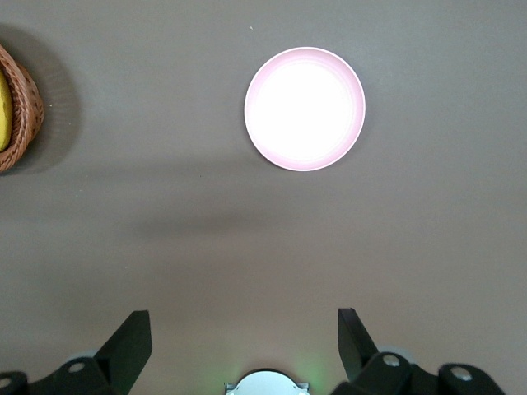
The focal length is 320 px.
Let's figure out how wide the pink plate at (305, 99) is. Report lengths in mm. It measures about 198 mm.
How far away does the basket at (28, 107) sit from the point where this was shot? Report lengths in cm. It's roughly 49.7 cm from the lens.
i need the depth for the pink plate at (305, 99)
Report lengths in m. Its depth is about 0.531 m.
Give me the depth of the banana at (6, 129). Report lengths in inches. 21.0 in from the camera.
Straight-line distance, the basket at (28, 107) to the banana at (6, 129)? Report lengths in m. About 0.078 m apart.
